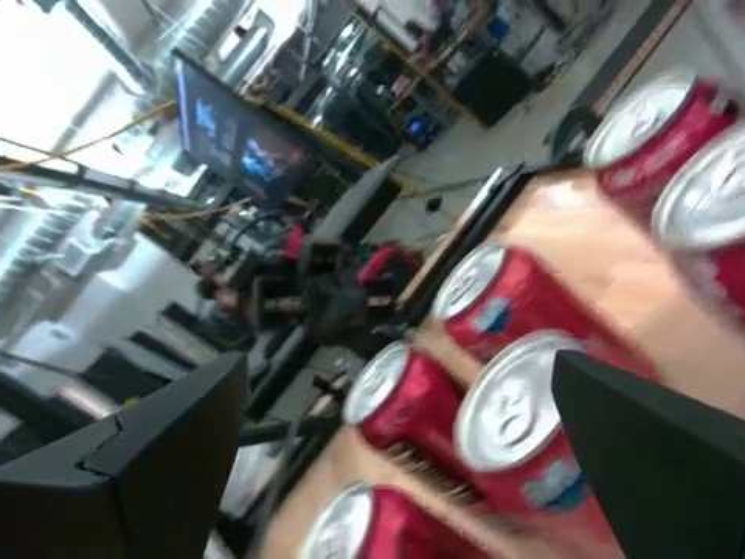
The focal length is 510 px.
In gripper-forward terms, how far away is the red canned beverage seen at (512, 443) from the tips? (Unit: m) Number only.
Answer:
0.037
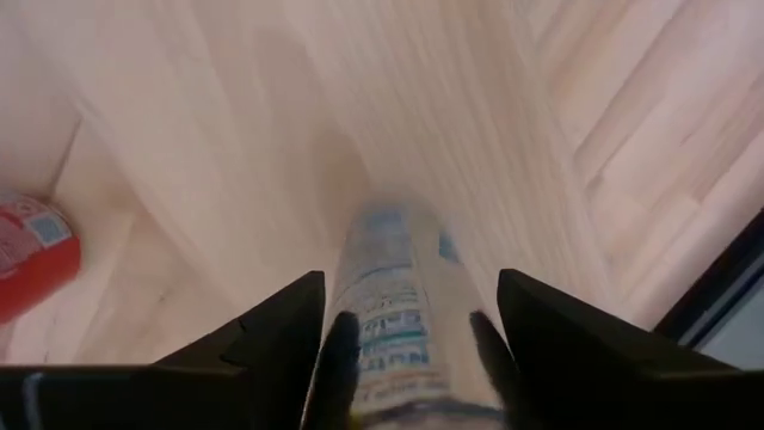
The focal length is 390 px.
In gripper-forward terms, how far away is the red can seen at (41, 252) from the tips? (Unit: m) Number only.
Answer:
0.081
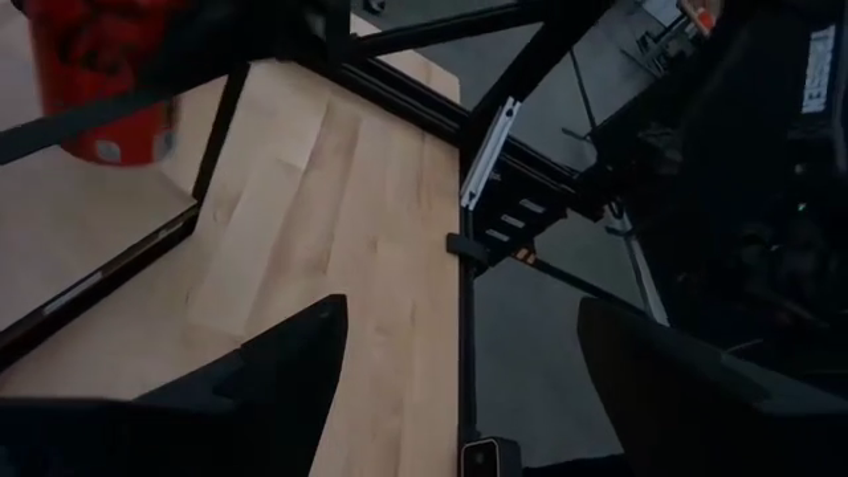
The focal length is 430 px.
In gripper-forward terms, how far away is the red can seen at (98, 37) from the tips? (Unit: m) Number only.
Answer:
0.112
